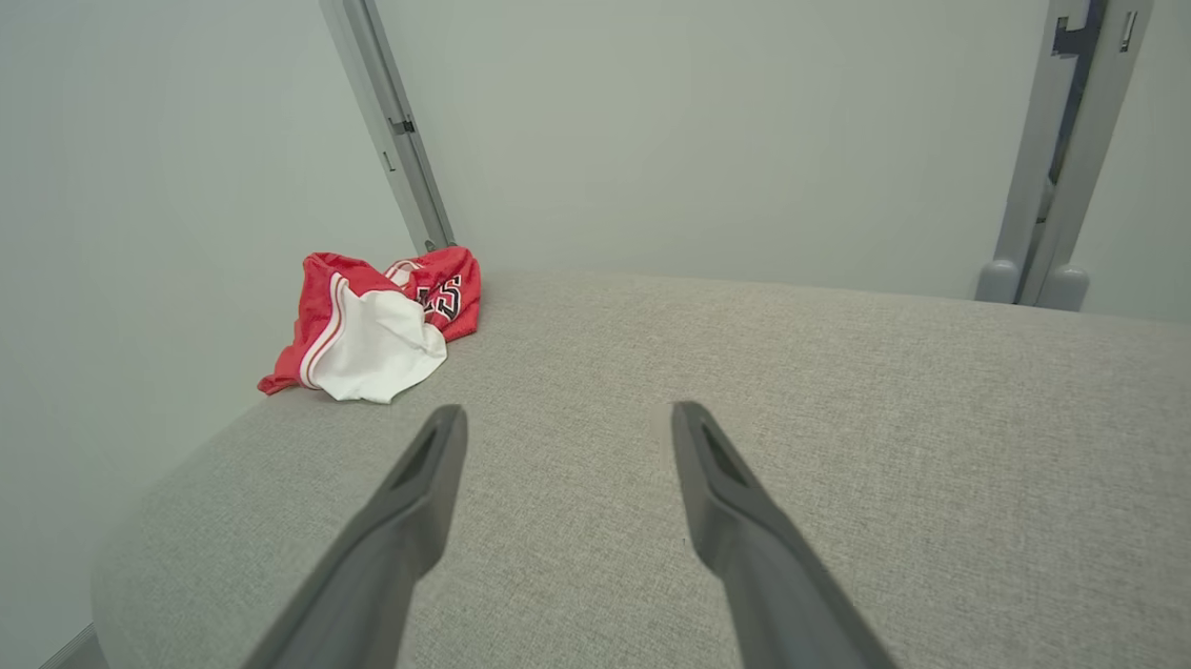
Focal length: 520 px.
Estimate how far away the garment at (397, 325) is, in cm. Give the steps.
True size ≈ 16.1 cm
Opposite edges: (295, 325), (476, 325)
Apparent size = 476 − 295 = 181 px
Distance = focal length × true size / apparent size = 520 × 16.1 / 181 = 46.3 cm
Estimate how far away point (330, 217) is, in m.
0.893
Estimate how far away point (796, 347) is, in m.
0.357
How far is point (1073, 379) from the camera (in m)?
0.278
